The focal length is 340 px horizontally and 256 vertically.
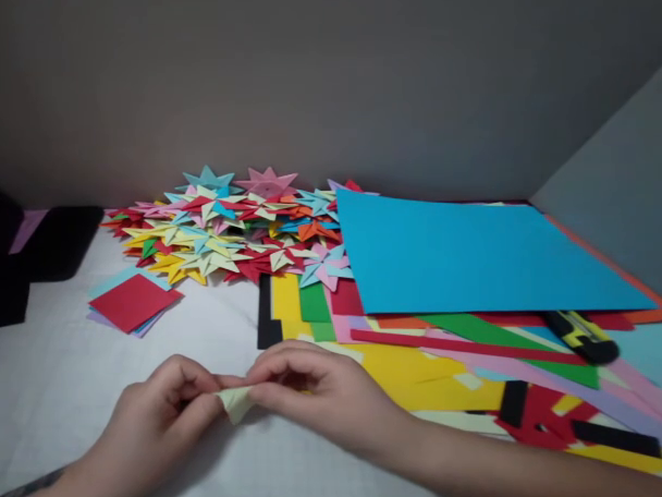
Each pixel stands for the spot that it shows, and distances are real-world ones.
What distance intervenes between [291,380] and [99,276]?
0.874ft

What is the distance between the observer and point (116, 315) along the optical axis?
319 mm

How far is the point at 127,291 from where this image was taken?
1.128 ft

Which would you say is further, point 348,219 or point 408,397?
point 348,219

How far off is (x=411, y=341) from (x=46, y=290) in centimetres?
40.1

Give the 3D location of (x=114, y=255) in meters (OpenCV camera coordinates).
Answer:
(-0.273, 0.013, 0.385)

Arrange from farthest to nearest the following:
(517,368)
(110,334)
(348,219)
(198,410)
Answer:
1. (348,219)
2. (517,368)
3. (110,334)
4. (198,410)

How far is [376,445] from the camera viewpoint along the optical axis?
241 millimetres

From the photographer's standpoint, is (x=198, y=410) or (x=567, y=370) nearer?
(x=198, y=410)

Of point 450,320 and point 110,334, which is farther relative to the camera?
point 450,320

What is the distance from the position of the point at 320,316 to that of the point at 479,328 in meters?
0.154

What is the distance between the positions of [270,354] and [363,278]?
0.524 feet

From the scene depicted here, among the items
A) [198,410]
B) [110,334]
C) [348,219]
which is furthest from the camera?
[348,219]

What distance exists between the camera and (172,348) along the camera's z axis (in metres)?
0.312

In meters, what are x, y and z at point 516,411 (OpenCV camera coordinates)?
(0.147, 0.180, 0.338)

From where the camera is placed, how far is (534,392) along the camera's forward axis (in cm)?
35.5

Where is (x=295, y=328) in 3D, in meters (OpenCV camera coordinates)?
(-0.037, 0.108, 0.351)

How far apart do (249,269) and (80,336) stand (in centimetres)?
20.0

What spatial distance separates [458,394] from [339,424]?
139 mm

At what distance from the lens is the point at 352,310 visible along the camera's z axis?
0.380 m

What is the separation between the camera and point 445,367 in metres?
0.351

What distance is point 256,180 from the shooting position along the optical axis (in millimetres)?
452

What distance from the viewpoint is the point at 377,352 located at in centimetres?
34.6
